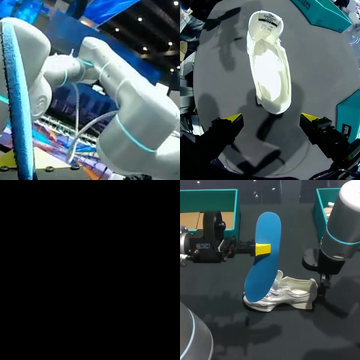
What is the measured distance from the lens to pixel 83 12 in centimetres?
610.5

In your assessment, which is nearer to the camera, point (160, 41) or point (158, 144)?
point (158, 144)

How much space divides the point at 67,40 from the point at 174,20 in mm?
4892

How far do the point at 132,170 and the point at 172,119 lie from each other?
0.130m

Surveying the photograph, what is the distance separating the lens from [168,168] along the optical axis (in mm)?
389

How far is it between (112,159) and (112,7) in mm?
5783

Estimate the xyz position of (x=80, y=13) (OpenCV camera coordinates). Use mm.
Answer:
(-236, -2652, 6151)

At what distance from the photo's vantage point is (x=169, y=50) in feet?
24.380

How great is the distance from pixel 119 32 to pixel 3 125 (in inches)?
305.08

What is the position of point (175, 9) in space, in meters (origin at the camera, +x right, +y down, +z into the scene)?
(2.874, -2.402, 5.082)

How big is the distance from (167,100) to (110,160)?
0.164 metres

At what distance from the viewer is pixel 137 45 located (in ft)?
25.443

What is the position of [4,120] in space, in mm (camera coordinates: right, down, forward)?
(-122, 46, 248)

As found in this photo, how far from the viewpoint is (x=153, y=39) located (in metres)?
7.348

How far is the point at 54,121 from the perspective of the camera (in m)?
2.520

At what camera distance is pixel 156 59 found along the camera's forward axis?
7.884 meters

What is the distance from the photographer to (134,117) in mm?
351

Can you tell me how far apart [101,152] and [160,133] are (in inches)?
5.01

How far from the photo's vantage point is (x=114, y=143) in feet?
1.185
